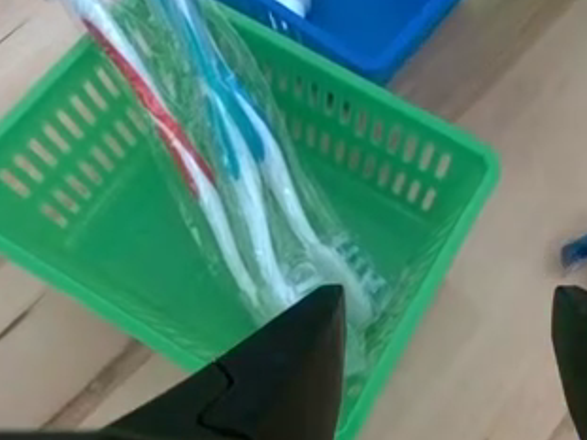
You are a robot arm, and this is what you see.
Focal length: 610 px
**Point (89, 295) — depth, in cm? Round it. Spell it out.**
nineteen centimetres

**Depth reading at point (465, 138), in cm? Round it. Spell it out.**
twenty-one centimetres

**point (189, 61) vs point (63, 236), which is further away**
point (63, 236)

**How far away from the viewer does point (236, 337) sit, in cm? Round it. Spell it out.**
twenty-four centimetres

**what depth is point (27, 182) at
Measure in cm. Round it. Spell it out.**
twenty-three centimetres

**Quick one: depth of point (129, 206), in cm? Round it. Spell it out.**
twenty-six centimetres

